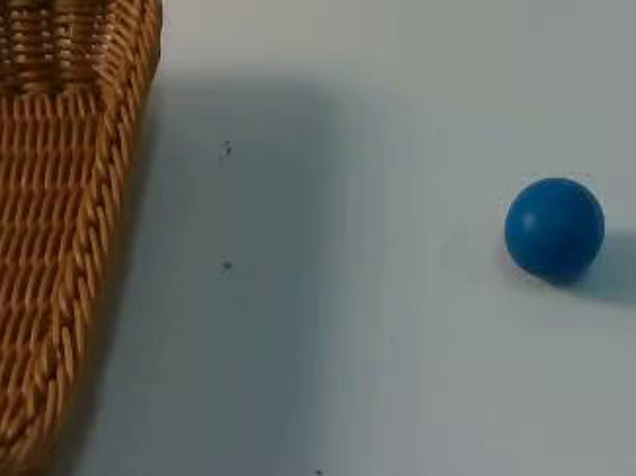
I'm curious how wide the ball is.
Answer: 0.041m
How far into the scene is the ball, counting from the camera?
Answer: 0.485m
